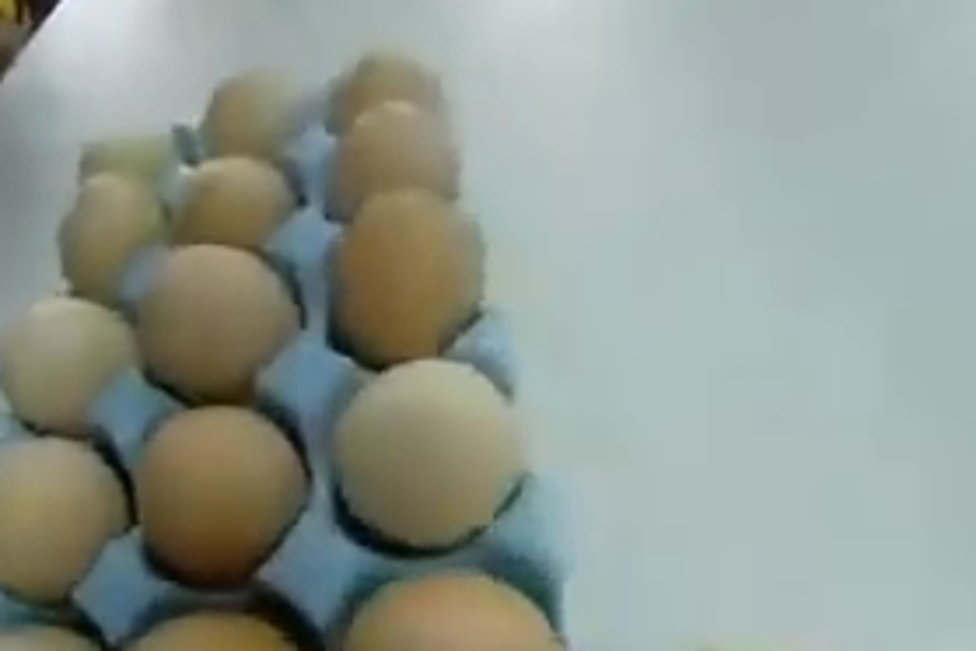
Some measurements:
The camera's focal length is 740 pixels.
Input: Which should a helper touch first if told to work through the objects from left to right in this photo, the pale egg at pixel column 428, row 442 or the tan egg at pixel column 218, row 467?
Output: the tan egg
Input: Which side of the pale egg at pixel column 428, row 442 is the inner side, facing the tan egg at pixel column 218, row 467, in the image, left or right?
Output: left
